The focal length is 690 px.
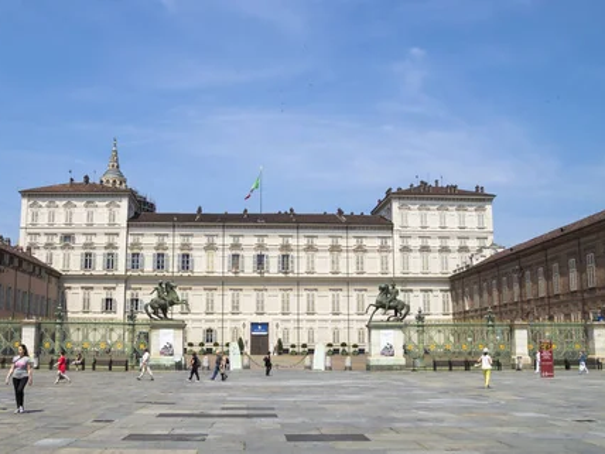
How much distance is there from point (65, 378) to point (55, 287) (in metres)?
50.4

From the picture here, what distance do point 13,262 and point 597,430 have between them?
58943mm

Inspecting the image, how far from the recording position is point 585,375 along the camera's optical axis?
31.7m

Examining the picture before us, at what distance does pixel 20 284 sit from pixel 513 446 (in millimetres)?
61065

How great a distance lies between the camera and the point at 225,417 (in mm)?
14265

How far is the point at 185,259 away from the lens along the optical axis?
74.8 metres

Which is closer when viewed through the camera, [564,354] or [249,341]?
[564,354]

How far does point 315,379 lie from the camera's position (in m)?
29.6

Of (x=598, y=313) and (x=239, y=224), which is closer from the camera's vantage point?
(x=598, y=313)

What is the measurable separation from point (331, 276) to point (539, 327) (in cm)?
3838

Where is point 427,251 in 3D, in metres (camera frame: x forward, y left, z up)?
(76.61, -13.61, -2.62)

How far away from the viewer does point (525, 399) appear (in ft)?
63.2

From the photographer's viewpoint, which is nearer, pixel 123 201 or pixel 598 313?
pixel 598 313

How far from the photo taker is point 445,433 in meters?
12.1

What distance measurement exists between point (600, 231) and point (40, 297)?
5154 centimetres

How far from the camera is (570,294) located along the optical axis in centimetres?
5098

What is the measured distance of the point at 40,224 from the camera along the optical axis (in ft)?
242

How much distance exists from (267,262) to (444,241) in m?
19.4

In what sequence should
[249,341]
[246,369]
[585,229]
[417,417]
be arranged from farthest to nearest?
[249,341]
[585,229]
[246,369]
[417,417]

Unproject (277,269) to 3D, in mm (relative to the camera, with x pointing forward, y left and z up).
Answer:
(75648, 2709, -4622)

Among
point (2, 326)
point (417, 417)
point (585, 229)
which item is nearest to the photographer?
point (417, 417)

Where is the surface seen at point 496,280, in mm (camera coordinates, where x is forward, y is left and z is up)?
(65123, -17900, -4960)

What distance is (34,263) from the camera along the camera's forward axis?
65707mm
